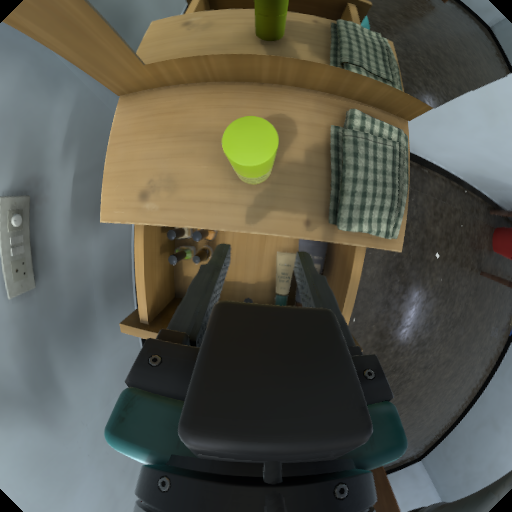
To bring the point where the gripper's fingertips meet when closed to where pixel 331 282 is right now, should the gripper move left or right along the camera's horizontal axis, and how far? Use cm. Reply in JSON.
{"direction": "right", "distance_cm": 12.7}

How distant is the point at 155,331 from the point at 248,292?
195mm

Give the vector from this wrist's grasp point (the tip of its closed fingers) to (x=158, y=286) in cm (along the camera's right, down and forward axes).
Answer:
(-17.6, 5.3, 16.5)

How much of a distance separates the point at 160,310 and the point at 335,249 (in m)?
0.333

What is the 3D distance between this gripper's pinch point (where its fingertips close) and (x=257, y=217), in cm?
6.9

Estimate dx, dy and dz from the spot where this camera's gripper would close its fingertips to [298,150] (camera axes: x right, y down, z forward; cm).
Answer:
(4.1, -11.7, 3.8)

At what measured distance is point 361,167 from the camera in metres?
0.187

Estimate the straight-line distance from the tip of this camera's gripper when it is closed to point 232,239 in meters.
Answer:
0.229

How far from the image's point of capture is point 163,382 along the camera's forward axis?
4.6 cm

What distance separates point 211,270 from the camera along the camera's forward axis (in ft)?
0.405

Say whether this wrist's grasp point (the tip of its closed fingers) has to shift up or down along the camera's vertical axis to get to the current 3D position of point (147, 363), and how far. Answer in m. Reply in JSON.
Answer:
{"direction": "down", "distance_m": 0.032}

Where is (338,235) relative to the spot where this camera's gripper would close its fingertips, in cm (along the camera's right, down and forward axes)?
(8.9, -2.4, 5.6)

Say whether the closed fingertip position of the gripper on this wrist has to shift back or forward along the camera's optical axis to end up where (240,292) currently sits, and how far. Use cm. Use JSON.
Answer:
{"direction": "forward", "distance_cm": 24.2}

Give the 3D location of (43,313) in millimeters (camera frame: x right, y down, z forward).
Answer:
(-580, 157, 340)

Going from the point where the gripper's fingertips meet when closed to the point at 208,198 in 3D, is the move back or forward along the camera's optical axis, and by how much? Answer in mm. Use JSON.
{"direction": "forward", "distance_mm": 51}

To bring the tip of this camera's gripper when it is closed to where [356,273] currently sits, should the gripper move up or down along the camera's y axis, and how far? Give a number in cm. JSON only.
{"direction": "down", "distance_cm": 2.4}

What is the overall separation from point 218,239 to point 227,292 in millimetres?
108

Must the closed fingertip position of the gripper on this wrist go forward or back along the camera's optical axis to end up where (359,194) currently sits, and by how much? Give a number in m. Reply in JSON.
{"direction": "forward", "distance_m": 0.025}

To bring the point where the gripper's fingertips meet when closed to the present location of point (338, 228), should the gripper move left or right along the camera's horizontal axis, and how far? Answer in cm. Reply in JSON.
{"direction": "right", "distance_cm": 8.2}

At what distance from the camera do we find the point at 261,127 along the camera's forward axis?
123mm
